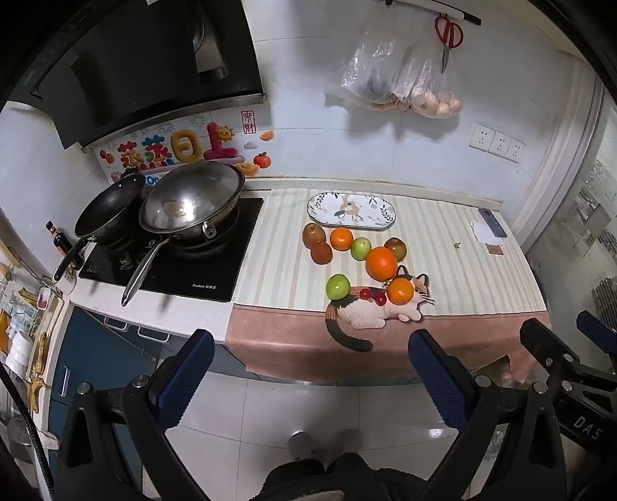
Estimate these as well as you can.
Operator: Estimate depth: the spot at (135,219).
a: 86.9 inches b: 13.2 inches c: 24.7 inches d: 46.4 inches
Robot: c
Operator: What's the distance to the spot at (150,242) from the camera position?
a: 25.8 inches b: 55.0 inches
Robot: a
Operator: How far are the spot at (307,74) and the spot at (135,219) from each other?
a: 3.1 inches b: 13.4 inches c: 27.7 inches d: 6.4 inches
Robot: c
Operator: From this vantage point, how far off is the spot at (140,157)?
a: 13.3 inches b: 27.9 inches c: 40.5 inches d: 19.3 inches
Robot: b
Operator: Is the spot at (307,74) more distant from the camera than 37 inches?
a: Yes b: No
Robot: b
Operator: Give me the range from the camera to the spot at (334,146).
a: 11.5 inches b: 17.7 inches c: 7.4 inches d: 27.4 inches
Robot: d
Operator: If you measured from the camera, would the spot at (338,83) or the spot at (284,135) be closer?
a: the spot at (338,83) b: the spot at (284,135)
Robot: a
